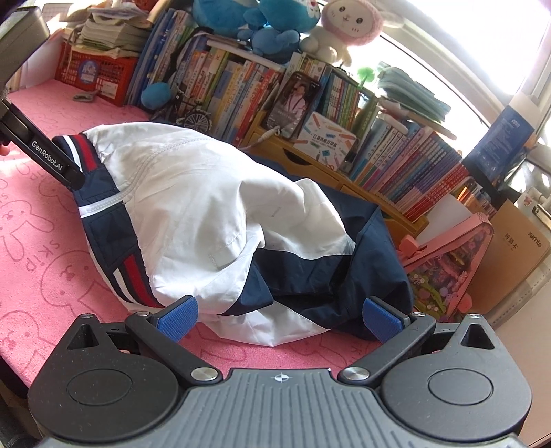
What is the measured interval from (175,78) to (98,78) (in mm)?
223

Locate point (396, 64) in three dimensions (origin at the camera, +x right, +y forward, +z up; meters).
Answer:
(0.326, 0.566, 0.493)

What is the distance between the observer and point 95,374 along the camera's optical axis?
0.155 ft

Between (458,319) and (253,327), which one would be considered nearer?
(253,327)

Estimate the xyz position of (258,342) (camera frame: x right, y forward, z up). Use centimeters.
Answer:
(-2.5, 25.8, -10.9)

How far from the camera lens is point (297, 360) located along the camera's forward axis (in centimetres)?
25.7

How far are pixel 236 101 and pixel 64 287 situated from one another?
48.6 cm

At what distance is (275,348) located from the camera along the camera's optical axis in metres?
0.261

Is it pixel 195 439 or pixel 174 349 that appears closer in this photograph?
pixel 195 439

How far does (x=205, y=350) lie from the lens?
230mm

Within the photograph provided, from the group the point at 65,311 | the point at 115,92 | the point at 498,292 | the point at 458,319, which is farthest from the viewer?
the point at 115,92

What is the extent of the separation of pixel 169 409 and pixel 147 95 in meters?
0.665

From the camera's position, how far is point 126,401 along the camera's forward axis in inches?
1.63

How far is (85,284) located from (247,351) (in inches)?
7.43

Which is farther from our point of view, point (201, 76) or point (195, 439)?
point (201, 76)

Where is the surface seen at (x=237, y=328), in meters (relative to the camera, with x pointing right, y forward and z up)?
(-0.045, 0.252, -0.092)

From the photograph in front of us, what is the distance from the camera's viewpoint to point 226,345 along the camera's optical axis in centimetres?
24.4

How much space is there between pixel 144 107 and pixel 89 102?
0.517 ft

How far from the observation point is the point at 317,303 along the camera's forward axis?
311 millimetres

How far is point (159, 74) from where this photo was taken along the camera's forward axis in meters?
0.484

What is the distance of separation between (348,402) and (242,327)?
220 millimetres

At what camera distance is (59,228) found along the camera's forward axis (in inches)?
9.57

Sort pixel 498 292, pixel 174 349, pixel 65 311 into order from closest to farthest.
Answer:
pixel 174 349, pixel 65 311, pixel 498 292
